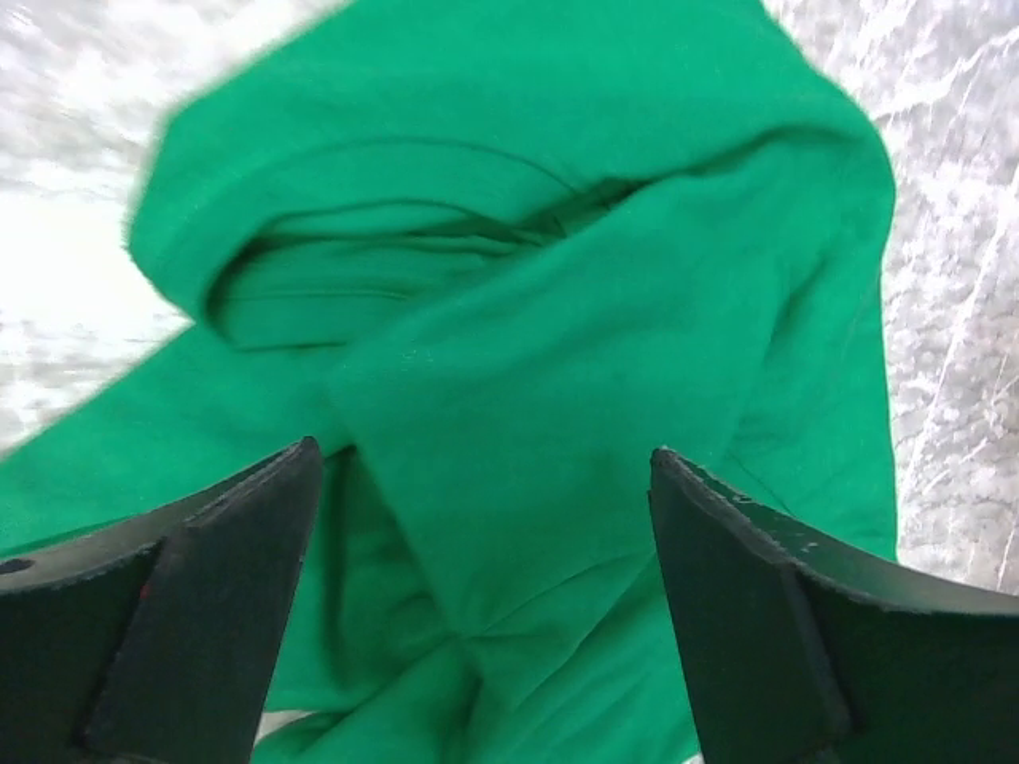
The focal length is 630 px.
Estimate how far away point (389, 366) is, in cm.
16.6
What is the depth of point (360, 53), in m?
0.189
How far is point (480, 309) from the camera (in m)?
0.176
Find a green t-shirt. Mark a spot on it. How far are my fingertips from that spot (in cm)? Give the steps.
Where the fingertips would meet: at (482, 460), depth ≈ 14.9 cm
Green t-shirt: at (503, 247), depth ≈ 19.6 cm
Forward = object depth - fingertip depth = 19.6 - 14.9 = 4.7 cm
Right of the fingertips ≈ 0.5 cm
Down from the fingertips ≈ -6.1 cm
Straight-line distance = √(forward² + right² + down²) = √(4.7² + 0.5² + (-6.1)²) = 7.7 cm
